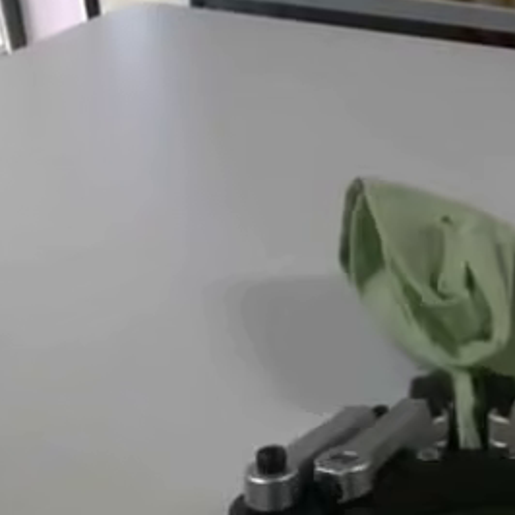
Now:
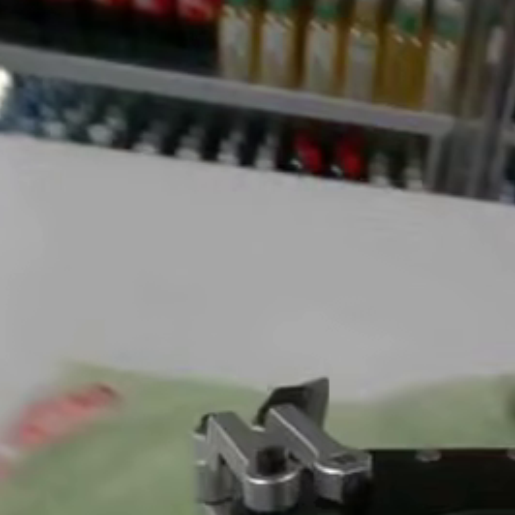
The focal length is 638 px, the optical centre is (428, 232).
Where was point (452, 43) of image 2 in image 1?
out of view
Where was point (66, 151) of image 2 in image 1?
[275, 24]
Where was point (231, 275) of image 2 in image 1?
[452, 120]
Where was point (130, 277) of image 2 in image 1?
[356, 117]
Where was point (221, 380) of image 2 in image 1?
[465, 199]
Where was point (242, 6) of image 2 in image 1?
out of view
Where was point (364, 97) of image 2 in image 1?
out of view
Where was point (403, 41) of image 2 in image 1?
out of view
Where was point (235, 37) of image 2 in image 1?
out of view
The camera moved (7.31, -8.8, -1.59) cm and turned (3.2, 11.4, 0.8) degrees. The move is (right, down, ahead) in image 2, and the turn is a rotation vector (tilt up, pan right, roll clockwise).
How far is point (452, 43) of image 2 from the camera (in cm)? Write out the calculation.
Match in image 1: out of view, so can't triangulate
Depth: about 114.1 cm
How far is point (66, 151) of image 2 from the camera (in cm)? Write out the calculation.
Match in image 1: (275, 24)
Lens distortion: small
With the camera's turn undone = (275, 24) rotated by (-3.2, -11.4, -0.8) degrees = (133, 53)
Disparity in y = 53 - 151 = -98 px
Pixels from centre = 53 - 232 = -179 px
Depth = (focal length * move down - pixels from centre * move ahead) / disparity = (638 * (-8.8) - (-179) * (-1.59)) / (-98) = (-5614.4 - 284.61) / (-98) = -5899.01 / (-98) = 60.2 cm
